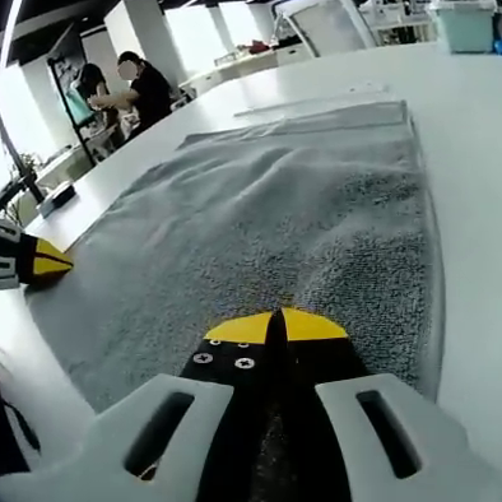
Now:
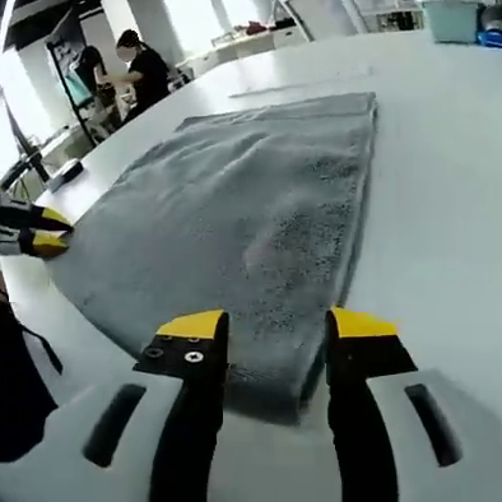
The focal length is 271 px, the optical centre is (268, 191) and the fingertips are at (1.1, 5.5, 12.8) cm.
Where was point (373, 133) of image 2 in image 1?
[417, 144]
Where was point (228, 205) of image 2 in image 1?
[249, 236]
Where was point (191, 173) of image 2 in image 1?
[199, 199]
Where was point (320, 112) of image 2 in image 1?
[348, 124]
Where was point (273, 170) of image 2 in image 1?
[304, 191]
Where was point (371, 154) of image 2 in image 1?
[423, 168]
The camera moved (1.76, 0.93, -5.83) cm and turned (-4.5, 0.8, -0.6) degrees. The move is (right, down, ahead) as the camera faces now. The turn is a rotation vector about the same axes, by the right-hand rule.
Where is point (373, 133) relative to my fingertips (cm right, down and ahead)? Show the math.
Match in image 1: (417, 144)
Lens distortion: too large to triangulate
Estimated depth ≈ 26.1 cm
Right of the camera ≈ 10.9 cm
Down from the camera ≈ -6.1 cm
From the fingertips = (right, down, depth) − fingertips = (10.9, -6.1, 26.1) − (1.1, 5.5, 12.8) = (9.8, -11.6, 13.3) cm
Between the fingers? no
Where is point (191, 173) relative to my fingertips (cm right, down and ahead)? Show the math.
Match in image 1: (199, 199)
Lens distortion: small
With the camera's turn undone = (199, 199) rotated by (4.5, -0.8, 0.6) degrees = (195, 177)
Disparity in x = 195 − 191 = 4 px, too small to triangulate
Estimated depth ≈ 30.2 cm
Right of the camera ≈ -8.9 cm
Down from the camera ≈ -2.1 cm
From the fingertips = (right, down, depth) − fingertips = (-8.9, -2.1, 30.2) − (1.1, 5.5, 12.8) = (-10.0, -7.6, 17.4) cm
Between the fingers? no
